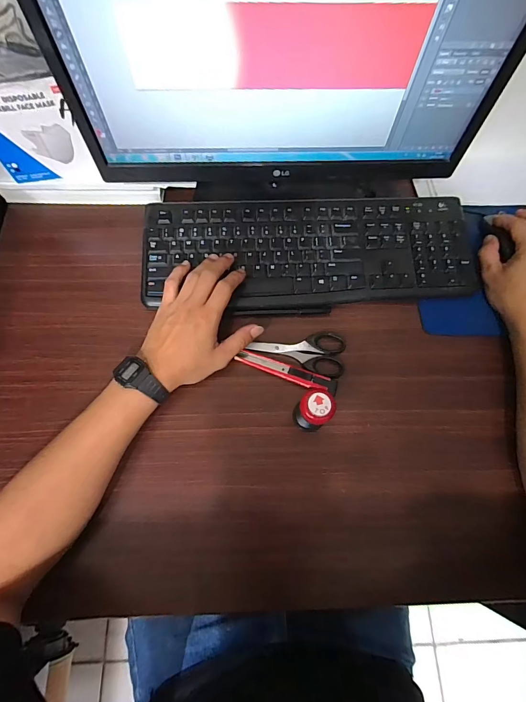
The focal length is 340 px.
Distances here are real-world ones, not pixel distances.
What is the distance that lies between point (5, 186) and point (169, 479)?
0.450 metres

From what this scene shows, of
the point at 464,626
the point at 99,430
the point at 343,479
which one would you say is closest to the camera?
the point at 99,430

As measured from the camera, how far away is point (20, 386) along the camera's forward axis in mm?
404

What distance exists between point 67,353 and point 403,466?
0.431m

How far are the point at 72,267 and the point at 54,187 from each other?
117mm

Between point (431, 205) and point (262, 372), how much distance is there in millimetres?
337

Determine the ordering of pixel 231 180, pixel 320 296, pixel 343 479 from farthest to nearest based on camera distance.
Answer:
pixel 231 180
pixel 320 296
pixel 343 479

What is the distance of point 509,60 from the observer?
318mm

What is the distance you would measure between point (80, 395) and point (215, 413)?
0.549 ft

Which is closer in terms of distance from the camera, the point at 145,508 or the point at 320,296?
the point at 145,508

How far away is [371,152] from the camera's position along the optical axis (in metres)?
0.402

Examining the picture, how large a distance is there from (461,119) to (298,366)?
1.064 ft

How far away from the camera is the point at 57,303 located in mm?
442

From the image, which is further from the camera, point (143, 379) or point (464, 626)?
point (464, 626)

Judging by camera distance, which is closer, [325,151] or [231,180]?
[325,151]

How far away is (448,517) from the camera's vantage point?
380mm

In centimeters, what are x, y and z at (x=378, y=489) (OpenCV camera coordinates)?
(13.4, 16.0, 39.4)

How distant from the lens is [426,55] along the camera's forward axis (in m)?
0.312

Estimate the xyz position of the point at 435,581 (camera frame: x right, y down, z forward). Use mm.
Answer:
(194, 258, 381)

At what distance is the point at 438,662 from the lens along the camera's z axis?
0.975 m

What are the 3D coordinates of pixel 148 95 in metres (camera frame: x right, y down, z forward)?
(-0.114, -0.254, 0.337)

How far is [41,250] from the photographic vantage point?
18.49 inches

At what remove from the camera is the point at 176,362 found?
38.0 cm
